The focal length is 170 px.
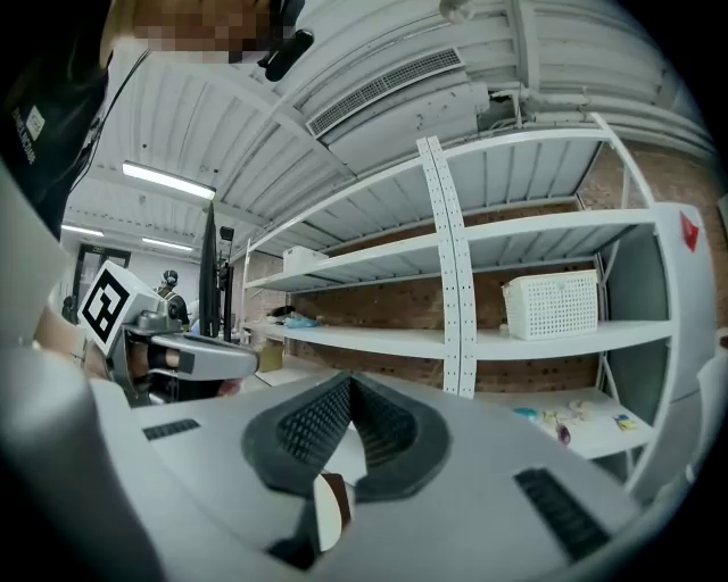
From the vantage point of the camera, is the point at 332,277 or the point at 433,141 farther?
the point at 332,277

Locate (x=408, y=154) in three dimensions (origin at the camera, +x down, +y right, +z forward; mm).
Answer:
(-1253, 513, 1317)

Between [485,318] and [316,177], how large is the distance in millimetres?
2376

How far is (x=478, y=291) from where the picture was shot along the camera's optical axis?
3.398 feet

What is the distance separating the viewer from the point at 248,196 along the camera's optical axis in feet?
7.292

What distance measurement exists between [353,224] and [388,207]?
0.348m

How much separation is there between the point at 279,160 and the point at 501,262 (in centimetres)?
238.2

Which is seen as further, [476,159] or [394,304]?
[394,304]

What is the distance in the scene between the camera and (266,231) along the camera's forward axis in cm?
281.2

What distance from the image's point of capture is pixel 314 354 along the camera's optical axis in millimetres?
1862

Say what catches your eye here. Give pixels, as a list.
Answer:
- white basket (552, 305)

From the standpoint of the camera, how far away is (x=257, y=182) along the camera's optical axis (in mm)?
1968

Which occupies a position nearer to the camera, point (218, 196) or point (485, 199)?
point (485, 199)

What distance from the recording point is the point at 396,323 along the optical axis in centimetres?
135.7

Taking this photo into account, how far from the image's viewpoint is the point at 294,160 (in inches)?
66.72

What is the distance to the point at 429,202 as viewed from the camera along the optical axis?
104.4cm

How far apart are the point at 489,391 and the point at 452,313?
0.890m

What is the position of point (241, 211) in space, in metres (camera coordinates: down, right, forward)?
(-1.338, -1.941, 2.541)
